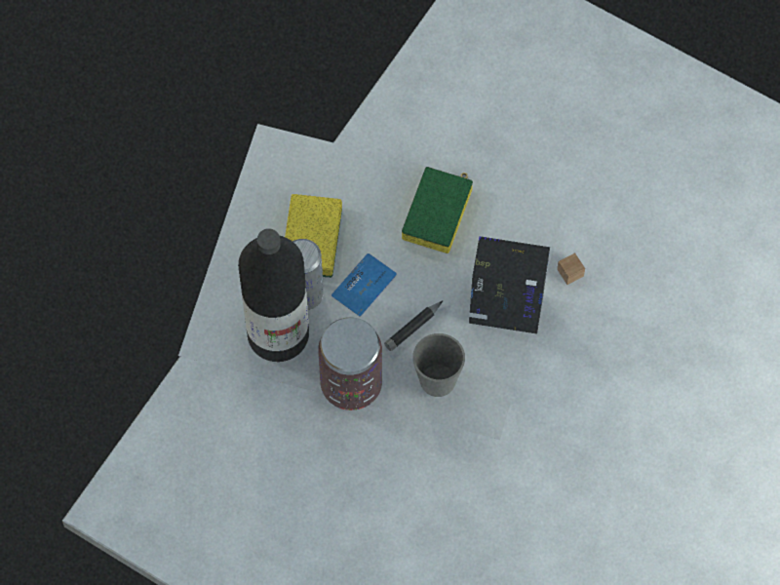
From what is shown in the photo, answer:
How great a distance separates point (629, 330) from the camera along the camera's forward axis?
3521mm

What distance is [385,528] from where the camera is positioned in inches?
133.83

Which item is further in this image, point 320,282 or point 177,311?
point 177,311

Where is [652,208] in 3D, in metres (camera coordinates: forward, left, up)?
(3.600, -0.381, 0.122)

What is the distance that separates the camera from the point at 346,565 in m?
3.378

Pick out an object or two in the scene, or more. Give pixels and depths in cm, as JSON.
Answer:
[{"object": "card", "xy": [364, 285], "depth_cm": 354.9}, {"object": "bottle", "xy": [274, 296], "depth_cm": 329.7}]

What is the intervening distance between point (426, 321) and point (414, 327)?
0.81 inches

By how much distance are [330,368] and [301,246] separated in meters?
0.183

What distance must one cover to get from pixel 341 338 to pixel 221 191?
1025 mm

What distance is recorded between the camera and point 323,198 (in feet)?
11.725

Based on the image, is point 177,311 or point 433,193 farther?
point 177,311

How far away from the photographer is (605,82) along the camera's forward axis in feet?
12.092

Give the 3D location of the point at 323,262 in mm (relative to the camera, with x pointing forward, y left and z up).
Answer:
(3532, 95, 42)

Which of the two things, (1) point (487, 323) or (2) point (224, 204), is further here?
(2) point (224, 204)

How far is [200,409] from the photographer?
3.471m

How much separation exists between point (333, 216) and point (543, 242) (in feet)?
0.998

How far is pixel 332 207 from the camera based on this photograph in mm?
3568

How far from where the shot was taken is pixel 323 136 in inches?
172.34
